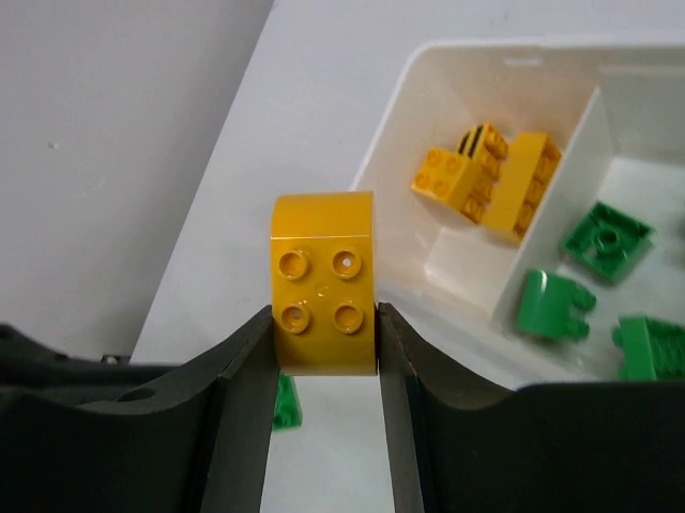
Between the surface at (4, 162) and the surface at (664, 328), which is further from where the shot was taken?
surface at (4, 162)

Pick the farther one: the surface at (66, 70) or the surface at (568, 346).
surface at (66, 70)

Looking at this photo, is the surface at (63, 242) or the surface at (362, 418) farther from where the picture was taken?
surface at (63, 242)

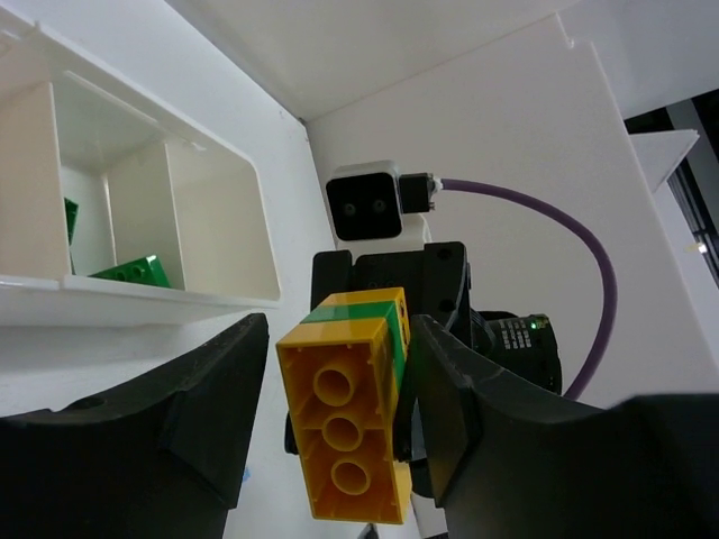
Between the surface at (478, 30) and the surface at (225, 61), which is further from where the shot was taken?
surface at (478, 30)

Pick the farther one: the surface at (185, 426) or the surface at (173, 218).
surface at (173, 218)

Looking at this photo, is the surface at (39, 499) or the surface at (692, 329) farther from where the picture was taken?
surface at (692, 329)

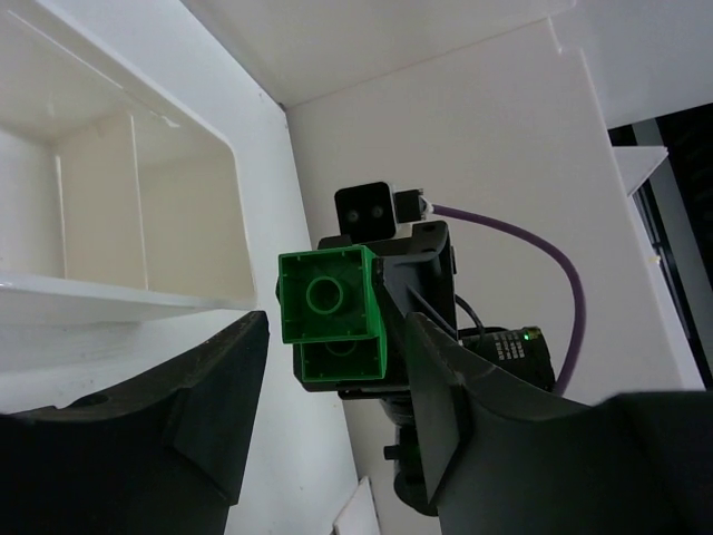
Between the surface at (105, 138) and the surface at (568, 506), which is further from where the shot was taken?
surface at (105, 138)

Pick the farther one: the surface at (539, 468) or the surface at (680, 227).
surface at (680, 227)

Looking at this photo, is the surface at (65, 358) or the surface at (195, 492) farther from where the picture was taken?
surface at (65, 358)

